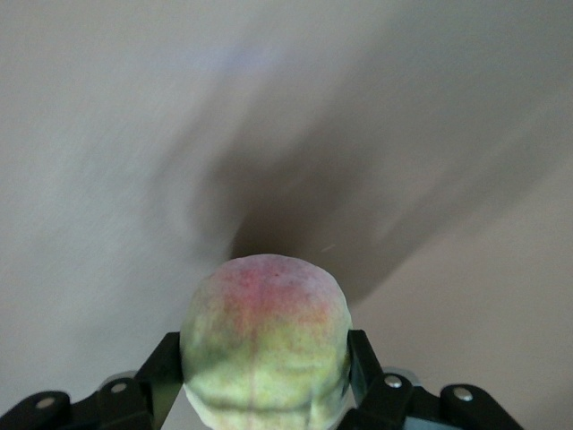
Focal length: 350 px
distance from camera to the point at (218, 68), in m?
0.142 m or so.
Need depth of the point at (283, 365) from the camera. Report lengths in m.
0.120 m or so.
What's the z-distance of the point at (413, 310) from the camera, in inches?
It's 8.2 in away.
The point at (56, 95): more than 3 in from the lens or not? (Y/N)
Y
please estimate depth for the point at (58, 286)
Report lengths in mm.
Roughly 181 mm from the viewpoint.
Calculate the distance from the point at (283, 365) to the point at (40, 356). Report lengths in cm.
approx 16.6 cm
